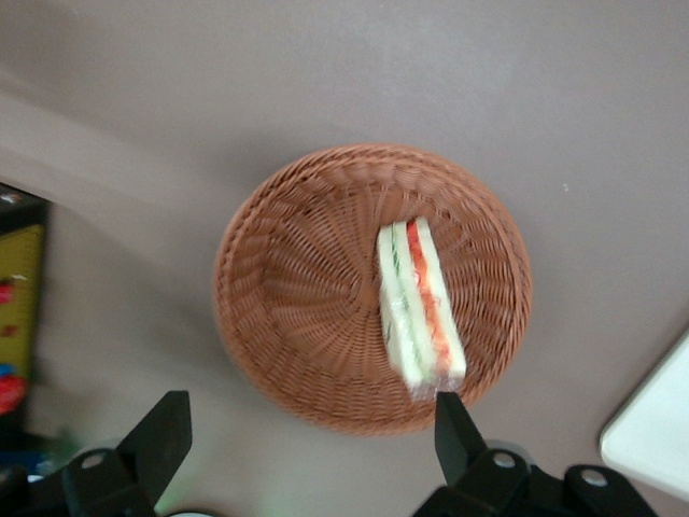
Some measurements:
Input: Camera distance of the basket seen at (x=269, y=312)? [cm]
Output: Approx. 44.8 centimetres
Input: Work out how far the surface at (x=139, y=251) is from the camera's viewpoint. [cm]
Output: Approx. 44.4 centimetres
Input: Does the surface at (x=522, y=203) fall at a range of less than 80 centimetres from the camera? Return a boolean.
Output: True
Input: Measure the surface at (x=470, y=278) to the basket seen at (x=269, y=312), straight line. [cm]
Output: Approx. 21.1 centimetres
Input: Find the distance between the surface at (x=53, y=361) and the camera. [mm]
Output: Approx. 504 millimetres
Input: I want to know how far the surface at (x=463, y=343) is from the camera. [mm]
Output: Approx. 429 millimetres
